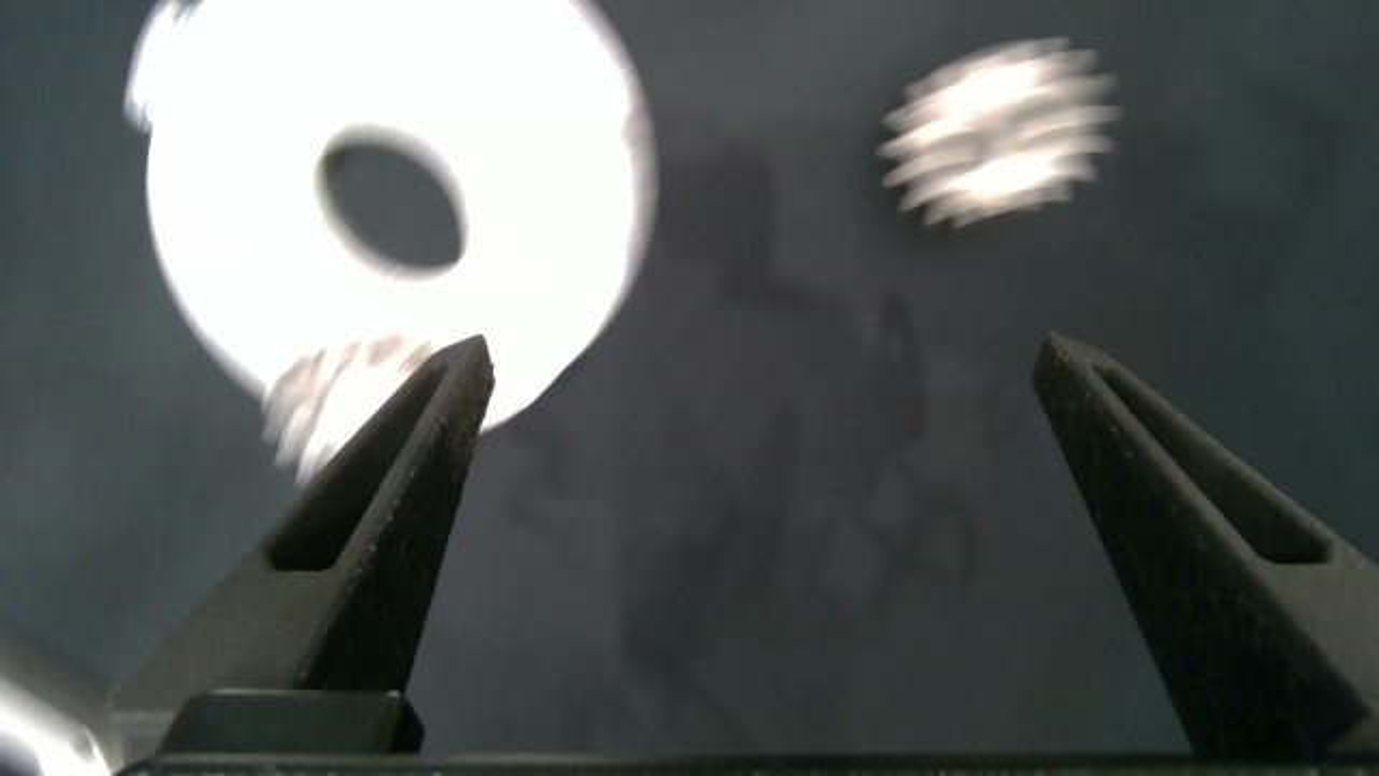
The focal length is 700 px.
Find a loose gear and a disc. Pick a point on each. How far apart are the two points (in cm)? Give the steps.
Loose gear: at (1003, 130), depth ≈ 19.6 cm
Disc: at (539, 130), depth ≈ 19.4 cm
Offset across the image ≈ 13.0 cm
Depth offset = 19.6 - 19.4 = 0.2 cm
Total distance = sqrt(offset across the image^2 + depth offset^2) = sqrt(13.0^2 + 0.2^2) = 13.0 cm
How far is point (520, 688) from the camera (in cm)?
25.9
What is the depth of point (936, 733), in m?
0.263
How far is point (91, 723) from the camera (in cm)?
26.6
